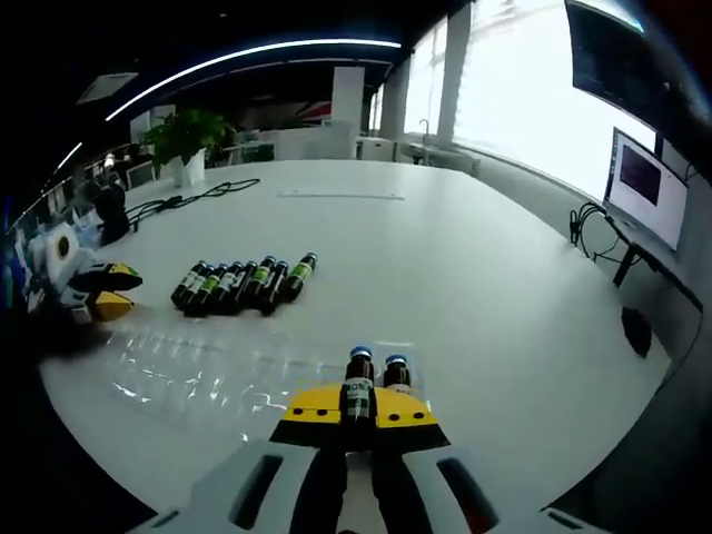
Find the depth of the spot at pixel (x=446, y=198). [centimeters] 57.5 cm
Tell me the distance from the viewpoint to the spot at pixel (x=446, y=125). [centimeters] 200.0 cm
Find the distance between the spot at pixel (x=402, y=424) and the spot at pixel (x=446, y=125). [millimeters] 2644 mm
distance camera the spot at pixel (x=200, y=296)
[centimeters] 19.3 cm
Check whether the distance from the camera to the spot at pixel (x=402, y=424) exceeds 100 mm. nope
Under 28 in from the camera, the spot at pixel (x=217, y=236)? yep
